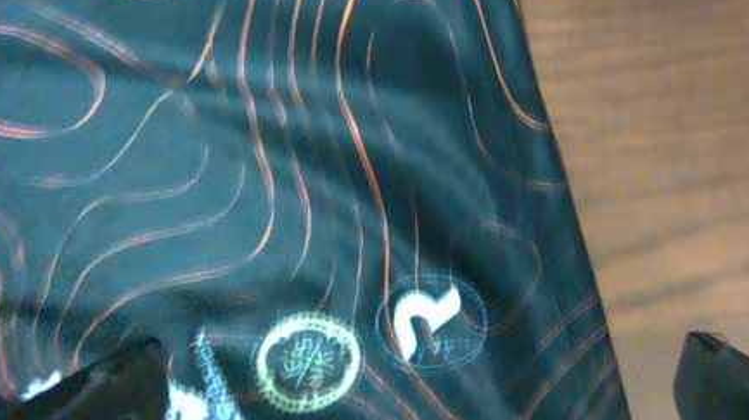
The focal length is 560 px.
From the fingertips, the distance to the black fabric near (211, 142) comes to 5.6 inches.
